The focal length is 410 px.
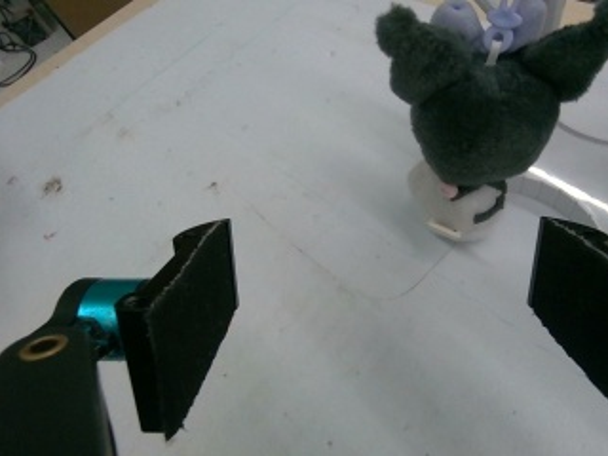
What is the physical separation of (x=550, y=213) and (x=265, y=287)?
6.72 inches

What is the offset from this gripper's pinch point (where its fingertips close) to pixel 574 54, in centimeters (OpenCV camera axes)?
(8.2, -7.1, 3.4)

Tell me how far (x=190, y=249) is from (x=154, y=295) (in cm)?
1.6

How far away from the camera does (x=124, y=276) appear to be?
289mm

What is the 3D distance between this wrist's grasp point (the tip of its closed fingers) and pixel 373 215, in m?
0.147

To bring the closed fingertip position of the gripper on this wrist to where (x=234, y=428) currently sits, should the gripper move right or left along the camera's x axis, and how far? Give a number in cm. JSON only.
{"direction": "left", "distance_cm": 5.3}

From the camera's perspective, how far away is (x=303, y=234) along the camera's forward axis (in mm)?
264

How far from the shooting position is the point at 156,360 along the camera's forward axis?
0.070 m

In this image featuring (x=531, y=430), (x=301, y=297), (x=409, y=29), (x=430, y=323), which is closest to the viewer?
(x=409, y=29)

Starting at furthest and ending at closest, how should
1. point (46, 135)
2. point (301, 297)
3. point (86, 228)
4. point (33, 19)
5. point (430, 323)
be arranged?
point (33, 19) → point (46, 135) → point (86, 228) → point (301, 297) → point (430, 323)

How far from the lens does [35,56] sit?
68.98 inches

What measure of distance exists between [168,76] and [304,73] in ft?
0.473

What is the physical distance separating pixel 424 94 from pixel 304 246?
0.127 meters

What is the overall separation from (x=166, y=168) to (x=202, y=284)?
272 mm

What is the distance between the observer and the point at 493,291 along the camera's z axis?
0.685 feet

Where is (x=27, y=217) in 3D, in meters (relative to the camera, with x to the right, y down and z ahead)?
(-0.223, -0.008, 0.354)

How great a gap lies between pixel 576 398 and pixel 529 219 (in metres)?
0.096

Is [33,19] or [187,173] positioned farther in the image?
[33,19]

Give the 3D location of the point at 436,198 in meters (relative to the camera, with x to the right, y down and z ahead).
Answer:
(0.067, -0.015, 0.204)

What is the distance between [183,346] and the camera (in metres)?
0.078

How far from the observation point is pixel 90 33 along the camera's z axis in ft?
1.775

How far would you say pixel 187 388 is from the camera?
7.9 cm

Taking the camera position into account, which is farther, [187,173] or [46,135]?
[46,135]

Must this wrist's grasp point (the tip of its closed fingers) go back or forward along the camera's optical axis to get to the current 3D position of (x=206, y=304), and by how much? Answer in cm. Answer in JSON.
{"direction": "back", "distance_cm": 2.4}

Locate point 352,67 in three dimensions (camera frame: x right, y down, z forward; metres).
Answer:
(0.040, -0.132, 0.336)

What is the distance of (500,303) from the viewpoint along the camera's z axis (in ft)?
0.671

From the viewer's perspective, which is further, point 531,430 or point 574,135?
point 574,135
